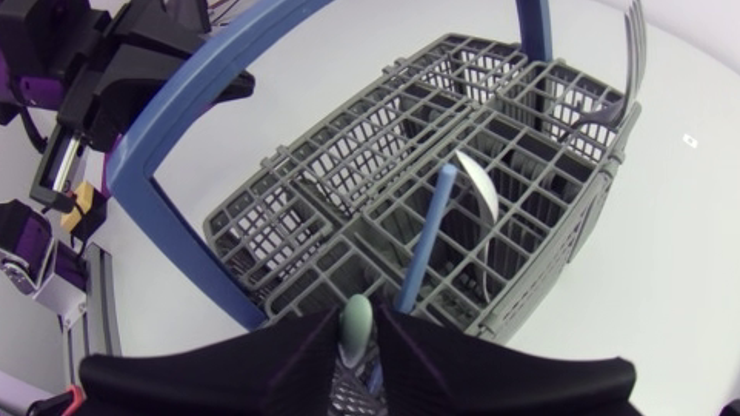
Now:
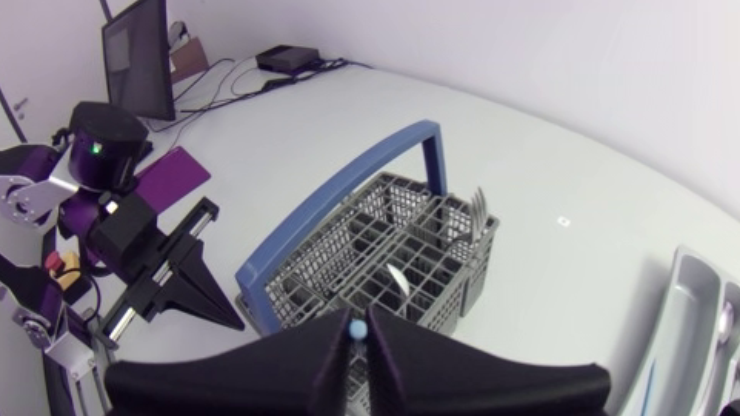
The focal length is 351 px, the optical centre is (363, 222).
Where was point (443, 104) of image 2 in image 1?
out of view
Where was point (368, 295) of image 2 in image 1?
[418, 214]
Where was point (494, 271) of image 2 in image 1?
[615, 198]
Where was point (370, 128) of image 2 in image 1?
[436, 18]
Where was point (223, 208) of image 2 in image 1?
[253, 114]
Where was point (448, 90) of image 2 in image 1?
out of view
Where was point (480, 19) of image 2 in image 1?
out of view
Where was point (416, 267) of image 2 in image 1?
[509, 167]
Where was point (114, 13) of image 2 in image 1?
out of view
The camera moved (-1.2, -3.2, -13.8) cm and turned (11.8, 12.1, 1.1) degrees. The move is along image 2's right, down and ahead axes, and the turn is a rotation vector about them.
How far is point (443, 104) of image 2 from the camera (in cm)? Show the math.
Match in image 1: out of view, so can't triangulate
Estimated depth ≈ 73.9 cm
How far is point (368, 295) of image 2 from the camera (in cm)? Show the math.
Match in image 1: (418, 214)
Lens distortion: small
Without the rotation = (418, 214) rotated by (-11.8, -12.1, -1.1) degrees = (344, 287)
Parallax in x = 344 − 368 = -24 px
Pixels from centre = 344 − 363 = -19 px
Depth = (focal length × move right − pixels from centre × move ahead) / parallax = (351 × (-1.2) − (-19) × (-13.8)) / (-24) = (-421.2 − 262.2) / (-24) = -683.4 / (-24) = 28.5 cm
